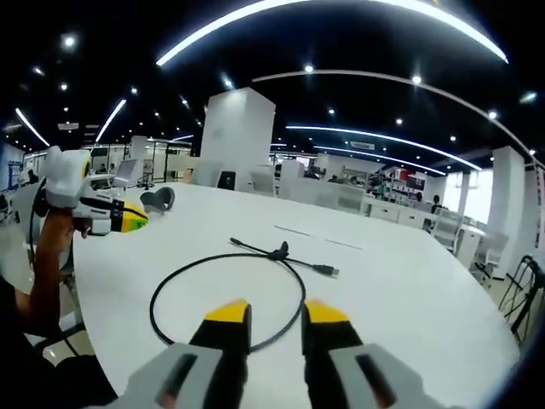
estimated depth of the spot at (199, 348) = 58 mm
measured depth of the spot at (193, 216) = 591 mm
straight-line distance the spot at (193, 216) to the spot at (199, 348) = 593 mm
excess range of the spot at (223, 146) relative to the spot at (371, 220) = 2002 mm
nearer of the spot at (400, 140) and the spot at (335, 272) = the spot at (335, 272)
the spot at (273, 267) distance from lens = 335 mm
